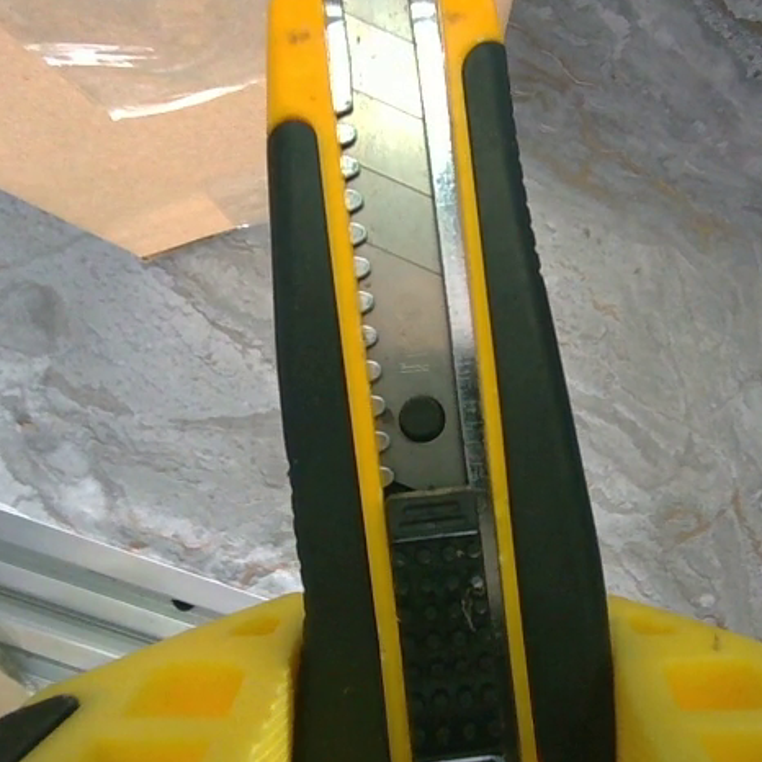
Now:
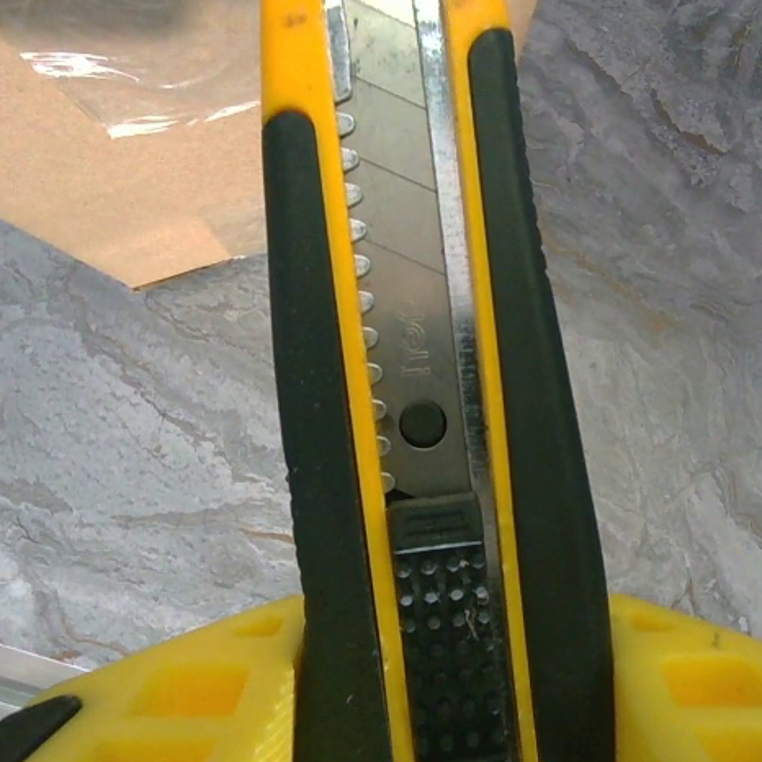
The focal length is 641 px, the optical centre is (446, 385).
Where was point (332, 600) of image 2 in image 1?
on the gripper
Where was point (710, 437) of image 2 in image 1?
[761, 344]
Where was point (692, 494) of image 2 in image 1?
[740, 403]
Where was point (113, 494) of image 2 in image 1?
[170, 399]
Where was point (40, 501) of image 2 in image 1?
[104, 405]
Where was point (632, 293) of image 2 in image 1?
[679, 195]
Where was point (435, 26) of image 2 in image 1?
moved
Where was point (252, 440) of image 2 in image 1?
hidden
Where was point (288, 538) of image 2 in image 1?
hidden
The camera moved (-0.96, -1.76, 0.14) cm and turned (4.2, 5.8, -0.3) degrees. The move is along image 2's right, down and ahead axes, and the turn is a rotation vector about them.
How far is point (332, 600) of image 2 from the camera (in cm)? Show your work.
Same point in image 1: it moves with the camera, so can't triangulate
Estimated depth ≈ 7.4 cm
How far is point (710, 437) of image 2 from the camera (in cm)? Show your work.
Same point in image 1: (761, 344)
Lens distortion: small
With the camera's turn undone = (761, 344) rotated by (-4.2, -5.8, 0.3) degrees = (684, 393)
Disparity in y = 393 − 437 = -44 px
Pixels from centre = 393 − 385 = 8 px
Depth = (focal length × move down − pixels from centre × move ahead) / disparity = (641 × (-1.76) − 8 × 0.14) / (-44) = (-1128.16 − 1.12) / (-44) = -1129.28 / (-44) = 25.7 cm
